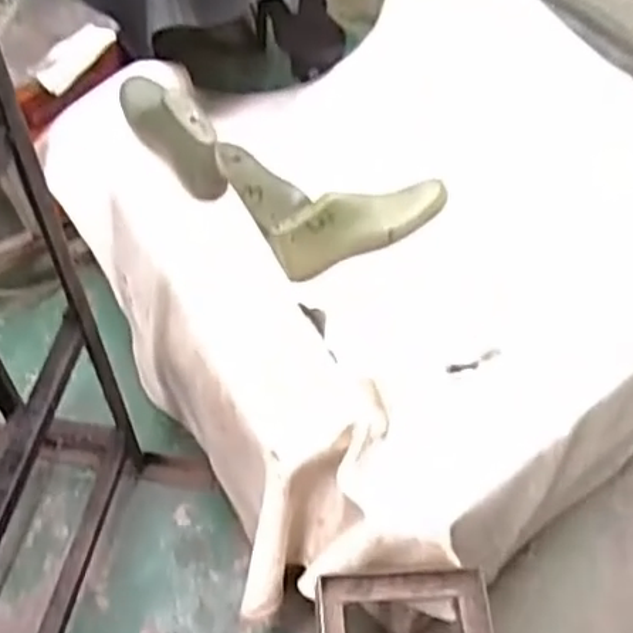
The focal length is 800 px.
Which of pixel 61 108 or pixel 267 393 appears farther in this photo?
pixel 61 108

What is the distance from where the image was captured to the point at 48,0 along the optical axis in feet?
4.813

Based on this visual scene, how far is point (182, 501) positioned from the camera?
124.6cm

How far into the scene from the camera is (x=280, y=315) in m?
1.031

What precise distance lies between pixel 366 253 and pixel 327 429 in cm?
35.8

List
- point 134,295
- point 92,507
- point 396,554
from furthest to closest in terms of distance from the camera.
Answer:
point 134,295 > point 92,507 > point 396,554

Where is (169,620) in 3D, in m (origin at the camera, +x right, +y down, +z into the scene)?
(-0.216, 0.449, 1.109)

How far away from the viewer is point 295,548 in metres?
0.998

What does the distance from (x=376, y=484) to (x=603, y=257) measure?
500 millimetres

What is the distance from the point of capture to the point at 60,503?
122.6 cm

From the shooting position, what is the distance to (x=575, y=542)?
120.7 centimetres

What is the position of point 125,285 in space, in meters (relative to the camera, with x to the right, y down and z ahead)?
(-0.307, -0.046, 1.264)

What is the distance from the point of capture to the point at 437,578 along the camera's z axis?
898mm

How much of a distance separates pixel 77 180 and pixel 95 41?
248 mm

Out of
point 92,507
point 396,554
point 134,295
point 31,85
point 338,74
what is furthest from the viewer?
point 338,74

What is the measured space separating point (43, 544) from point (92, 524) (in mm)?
145

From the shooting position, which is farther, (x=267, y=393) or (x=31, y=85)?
(x=31, y=85)

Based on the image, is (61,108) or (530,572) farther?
(61,108)

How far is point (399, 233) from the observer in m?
1.206

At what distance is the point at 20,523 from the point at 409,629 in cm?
57.6

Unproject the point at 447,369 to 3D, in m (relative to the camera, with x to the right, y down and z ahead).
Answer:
(0.151, 0.067, 0.957)

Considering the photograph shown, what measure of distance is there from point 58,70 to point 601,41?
122.7 cm

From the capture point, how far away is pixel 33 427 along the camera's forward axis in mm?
852
